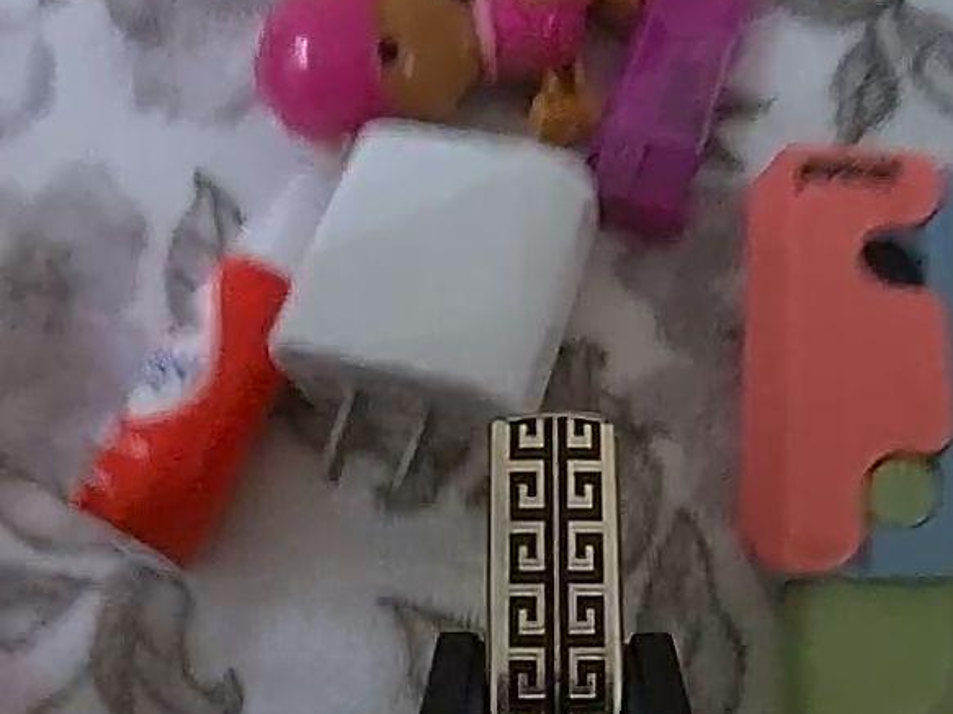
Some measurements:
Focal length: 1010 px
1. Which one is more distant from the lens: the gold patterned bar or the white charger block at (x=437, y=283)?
The white charger block is deeper.
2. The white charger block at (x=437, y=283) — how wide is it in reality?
The white charger block at (x=437, y=283): about 4.2 cm.
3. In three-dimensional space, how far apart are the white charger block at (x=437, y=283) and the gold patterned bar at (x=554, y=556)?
5.4 cm
